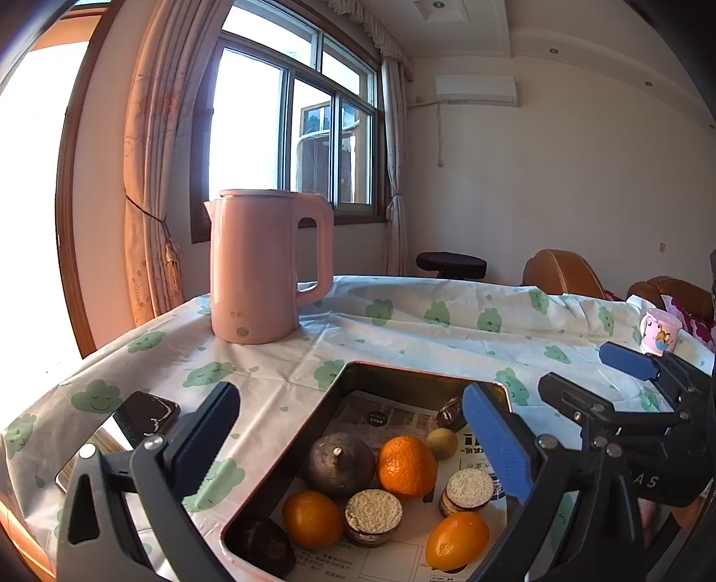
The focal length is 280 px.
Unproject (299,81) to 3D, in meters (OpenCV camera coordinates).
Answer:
(-0.322, -1.431, 1.282)

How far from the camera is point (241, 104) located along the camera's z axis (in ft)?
3.326

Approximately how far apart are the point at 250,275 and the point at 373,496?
0.305 metres

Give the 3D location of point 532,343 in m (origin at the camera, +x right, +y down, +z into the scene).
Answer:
(0.294, 0.060, 0.368)

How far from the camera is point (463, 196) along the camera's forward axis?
7.382ft

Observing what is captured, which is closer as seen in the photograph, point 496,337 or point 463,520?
point 463,520

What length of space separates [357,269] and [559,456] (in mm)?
2083

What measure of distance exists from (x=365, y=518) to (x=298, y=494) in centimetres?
4.2

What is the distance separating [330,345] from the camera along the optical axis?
0.367 metres

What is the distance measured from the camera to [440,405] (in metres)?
0.240

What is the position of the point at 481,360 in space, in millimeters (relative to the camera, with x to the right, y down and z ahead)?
(170, 70, 322)

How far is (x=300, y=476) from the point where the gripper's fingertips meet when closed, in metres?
0.101

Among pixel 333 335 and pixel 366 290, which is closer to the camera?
pixel 333 335

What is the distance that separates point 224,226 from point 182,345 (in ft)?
0.574

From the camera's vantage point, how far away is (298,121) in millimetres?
1397

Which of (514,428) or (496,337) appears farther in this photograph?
(496,337)

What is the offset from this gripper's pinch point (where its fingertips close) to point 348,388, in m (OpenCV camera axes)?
(-0.001, 0.045, 0.126)

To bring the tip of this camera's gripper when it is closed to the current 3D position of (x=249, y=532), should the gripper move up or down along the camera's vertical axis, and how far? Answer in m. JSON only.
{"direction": "down", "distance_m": 0.080}

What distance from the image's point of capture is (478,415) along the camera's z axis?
9.4 cm

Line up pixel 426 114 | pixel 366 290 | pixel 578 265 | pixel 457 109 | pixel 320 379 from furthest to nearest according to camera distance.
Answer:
pixel 426 114 → pixel 457 109 → pixel 578 265 → pixel 366 290 → pixel 320 379

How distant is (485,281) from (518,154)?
127.9cm

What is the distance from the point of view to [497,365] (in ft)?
1.007

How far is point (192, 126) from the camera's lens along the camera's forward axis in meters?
0.767

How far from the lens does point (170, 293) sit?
0.777 m

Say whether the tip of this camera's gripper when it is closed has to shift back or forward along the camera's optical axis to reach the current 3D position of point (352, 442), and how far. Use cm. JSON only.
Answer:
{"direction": "forward", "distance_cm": 3.0}

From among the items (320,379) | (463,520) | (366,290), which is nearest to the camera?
(463,520)

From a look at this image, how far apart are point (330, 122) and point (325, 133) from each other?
0.345 feet
